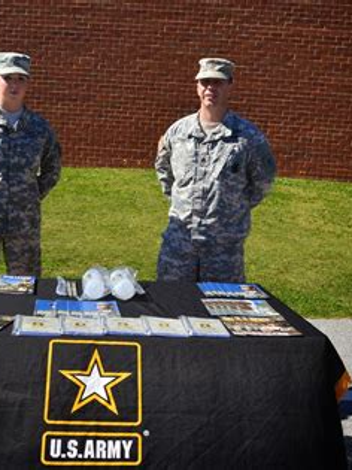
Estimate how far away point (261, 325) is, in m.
2.88
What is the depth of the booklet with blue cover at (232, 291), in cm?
344.3
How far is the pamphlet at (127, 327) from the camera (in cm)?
277.5
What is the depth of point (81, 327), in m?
2.74
